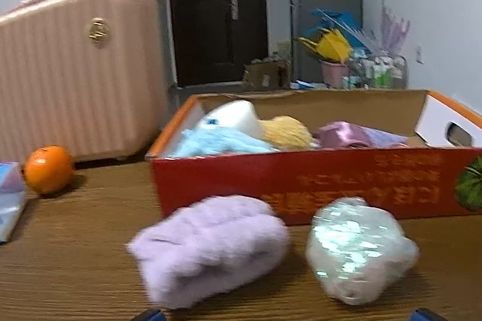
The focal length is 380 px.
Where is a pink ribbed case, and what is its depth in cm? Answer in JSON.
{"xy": [68, 69], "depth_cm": 38.9}
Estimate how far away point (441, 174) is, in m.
0.307
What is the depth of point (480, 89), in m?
1.193
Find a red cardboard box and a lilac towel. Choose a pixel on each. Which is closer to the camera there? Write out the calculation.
Red cardboard box: at (433, 177), depth ≈ 30.8 cm
Lilac towel: at (213, 246), depth ≈ 22.3 cm
Depths: 22.3 < 30.8
Closer: lilac towel
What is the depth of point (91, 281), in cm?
26.7
